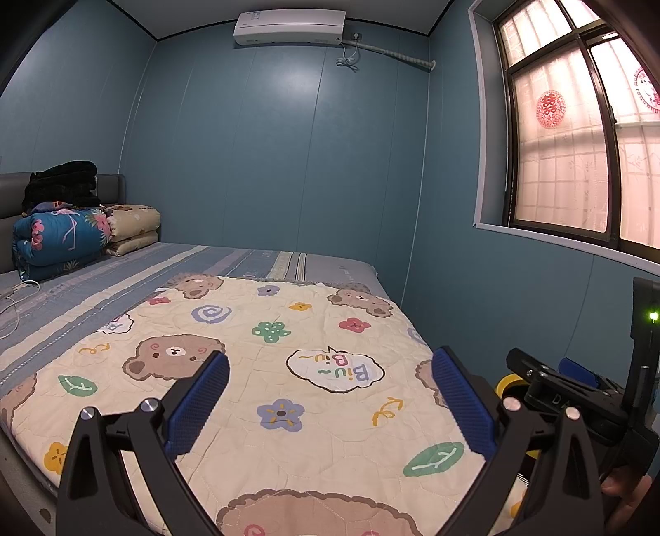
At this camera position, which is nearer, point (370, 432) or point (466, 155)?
point (370, 432)

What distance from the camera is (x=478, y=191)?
995 mm

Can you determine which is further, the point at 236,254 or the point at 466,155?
the point at 236,254

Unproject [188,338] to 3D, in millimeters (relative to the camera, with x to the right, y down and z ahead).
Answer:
(-335, 137, 523)

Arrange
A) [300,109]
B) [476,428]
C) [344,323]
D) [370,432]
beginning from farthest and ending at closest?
1. [300,109]
2. [344,323]
3. [370,432]
4. [476,428]

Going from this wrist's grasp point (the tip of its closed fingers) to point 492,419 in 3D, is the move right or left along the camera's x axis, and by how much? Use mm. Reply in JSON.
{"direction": "right", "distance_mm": 53}

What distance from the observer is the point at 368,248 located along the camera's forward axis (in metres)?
1.873

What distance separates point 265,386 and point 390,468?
0.261 metres

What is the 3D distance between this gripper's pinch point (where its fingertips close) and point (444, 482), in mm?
286

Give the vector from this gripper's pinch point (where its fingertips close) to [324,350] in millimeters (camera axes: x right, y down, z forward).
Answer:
(-12, 124, 430)

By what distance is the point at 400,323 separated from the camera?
2.387 feet

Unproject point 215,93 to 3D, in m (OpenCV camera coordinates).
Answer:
(-0.940, -1.543, 1.514)

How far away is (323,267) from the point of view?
4.849 feet

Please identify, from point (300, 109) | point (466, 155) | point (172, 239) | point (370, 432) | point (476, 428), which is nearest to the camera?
point (476, 428)

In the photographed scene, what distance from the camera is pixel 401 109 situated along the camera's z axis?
5.187 ft

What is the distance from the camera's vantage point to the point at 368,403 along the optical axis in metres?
0.404

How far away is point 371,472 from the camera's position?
258 mm

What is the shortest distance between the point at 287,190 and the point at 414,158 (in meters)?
0.987

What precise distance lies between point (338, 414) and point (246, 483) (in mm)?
192

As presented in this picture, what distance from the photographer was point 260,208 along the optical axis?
70.62 inches

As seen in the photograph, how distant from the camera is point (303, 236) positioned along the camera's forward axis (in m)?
1.849

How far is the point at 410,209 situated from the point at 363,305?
49.77 inches

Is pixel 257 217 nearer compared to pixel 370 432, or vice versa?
pixel 370 432

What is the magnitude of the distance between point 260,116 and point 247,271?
1.253 metres

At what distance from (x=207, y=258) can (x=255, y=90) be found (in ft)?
4.518

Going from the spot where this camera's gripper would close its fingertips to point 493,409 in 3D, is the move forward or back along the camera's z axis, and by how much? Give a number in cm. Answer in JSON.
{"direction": "back", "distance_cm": 6.7}

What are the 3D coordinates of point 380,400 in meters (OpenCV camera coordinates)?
(0.089, 0.214, 0.407)
